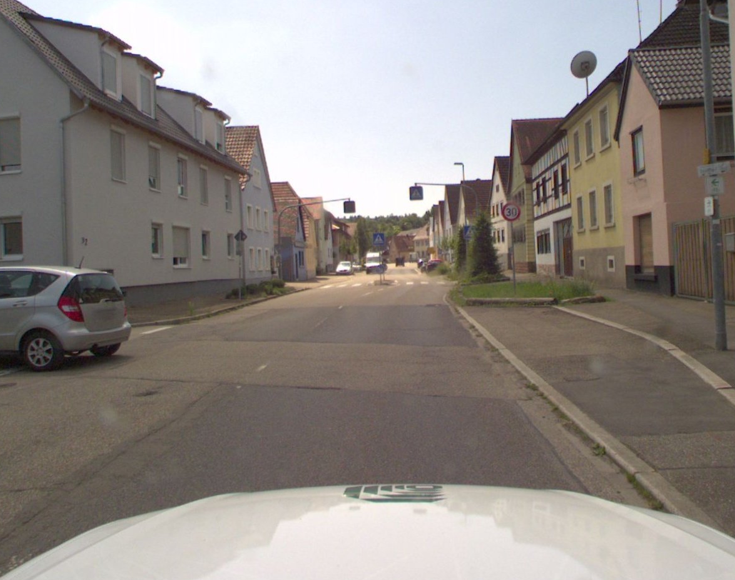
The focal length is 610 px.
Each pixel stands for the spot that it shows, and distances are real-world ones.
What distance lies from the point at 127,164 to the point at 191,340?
454 inches

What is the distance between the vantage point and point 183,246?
26.2 meters

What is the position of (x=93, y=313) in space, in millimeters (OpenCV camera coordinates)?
(-4150, 335, 9405)

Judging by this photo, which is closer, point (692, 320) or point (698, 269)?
point (692, 320)

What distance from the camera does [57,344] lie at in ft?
30.4

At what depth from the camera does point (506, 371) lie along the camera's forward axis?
8.17 m

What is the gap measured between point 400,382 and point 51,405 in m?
3.91

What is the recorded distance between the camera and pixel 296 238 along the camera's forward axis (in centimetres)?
5032

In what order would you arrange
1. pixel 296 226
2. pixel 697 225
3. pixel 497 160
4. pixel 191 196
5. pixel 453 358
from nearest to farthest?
pixel 453 358 < pixel 697 225 < pixel 191 196 < pixel 296 226 < pixel 497 160

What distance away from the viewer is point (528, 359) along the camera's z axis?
894 centimetres

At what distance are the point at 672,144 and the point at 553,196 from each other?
15.6 m

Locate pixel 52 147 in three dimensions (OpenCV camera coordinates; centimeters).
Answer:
(-940, -424, 1826)

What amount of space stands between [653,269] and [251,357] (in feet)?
43.8

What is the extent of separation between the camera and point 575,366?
805 centimetres

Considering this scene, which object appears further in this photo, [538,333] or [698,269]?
[698,269]

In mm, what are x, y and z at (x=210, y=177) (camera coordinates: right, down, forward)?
(-7584, -5464, 29458)

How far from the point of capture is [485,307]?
1797 centimetres

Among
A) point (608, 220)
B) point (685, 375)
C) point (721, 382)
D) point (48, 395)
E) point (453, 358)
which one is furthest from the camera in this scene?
point (608, 220)

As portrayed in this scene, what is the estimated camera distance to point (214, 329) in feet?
48.0

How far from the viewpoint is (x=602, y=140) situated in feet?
73.7

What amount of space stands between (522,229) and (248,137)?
20.0m

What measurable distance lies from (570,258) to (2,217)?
77.4ft

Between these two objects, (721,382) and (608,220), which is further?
(608,220)
